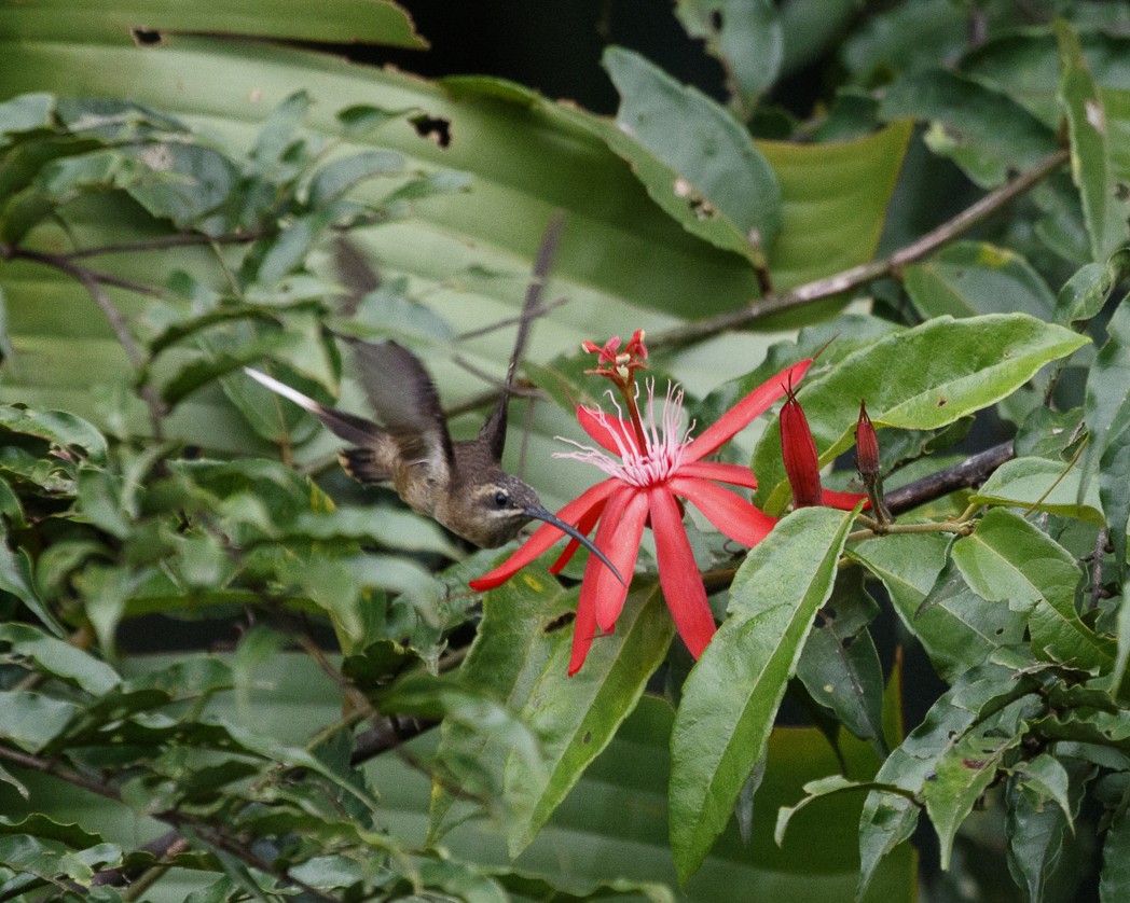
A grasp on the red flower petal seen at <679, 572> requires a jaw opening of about 1.1 cm.
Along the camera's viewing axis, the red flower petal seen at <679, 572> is 49.4 cm out.
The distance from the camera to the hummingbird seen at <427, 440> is 58.4 cm.
